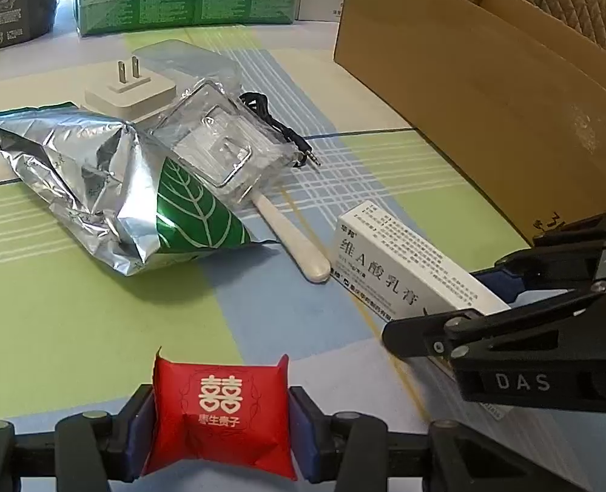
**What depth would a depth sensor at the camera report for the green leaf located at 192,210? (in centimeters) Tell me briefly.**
About 21.1cm.

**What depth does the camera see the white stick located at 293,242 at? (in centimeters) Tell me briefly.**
24.4cm from the camera.

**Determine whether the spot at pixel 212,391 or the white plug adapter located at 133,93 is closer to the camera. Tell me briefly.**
The spot at pixel 212,391 is nearer.

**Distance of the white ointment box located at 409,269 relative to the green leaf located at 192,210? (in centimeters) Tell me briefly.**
About 10.5cm.

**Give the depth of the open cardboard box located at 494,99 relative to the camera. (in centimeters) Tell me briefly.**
Approximately 29.3cm.

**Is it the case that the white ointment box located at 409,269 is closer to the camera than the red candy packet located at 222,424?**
Nope

